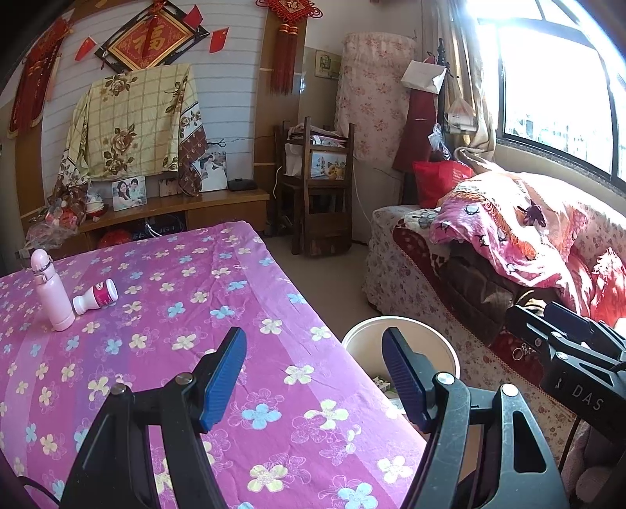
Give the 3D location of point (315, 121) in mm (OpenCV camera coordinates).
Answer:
(22, -1197, 1692)

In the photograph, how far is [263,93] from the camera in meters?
1.411

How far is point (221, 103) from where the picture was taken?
1.313 m

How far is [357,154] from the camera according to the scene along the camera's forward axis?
5.161 ft

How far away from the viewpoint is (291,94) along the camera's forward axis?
1504 mm

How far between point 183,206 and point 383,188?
1355 mm

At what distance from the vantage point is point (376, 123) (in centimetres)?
143.7

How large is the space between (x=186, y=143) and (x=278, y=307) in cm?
130.9

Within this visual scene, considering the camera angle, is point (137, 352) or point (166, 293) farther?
point (166, 293)

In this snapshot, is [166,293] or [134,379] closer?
[134,379]

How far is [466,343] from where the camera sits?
24.19 inches

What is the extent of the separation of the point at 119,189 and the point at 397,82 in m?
2.025

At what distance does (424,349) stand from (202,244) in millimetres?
670

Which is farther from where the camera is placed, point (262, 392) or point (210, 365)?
point (262, 392)

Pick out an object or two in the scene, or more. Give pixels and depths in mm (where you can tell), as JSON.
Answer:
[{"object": "purple flowered tablecloth", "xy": [219, 313], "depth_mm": 401}, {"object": "low cabinet", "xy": [175, 207], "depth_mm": 1260}, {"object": "upright pink flask", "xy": [53, 292]}, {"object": "small white-and-pink bottle", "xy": [96, 298]}, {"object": "wooden chair", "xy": [317, 188], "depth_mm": 1490}]

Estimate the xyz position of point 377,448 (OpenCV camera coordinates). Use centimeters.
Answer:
(7.3, 20.3, 20.9)

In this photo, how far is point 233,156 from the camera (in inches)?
61.23

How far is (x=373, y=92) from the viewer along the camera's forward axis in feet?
4.356
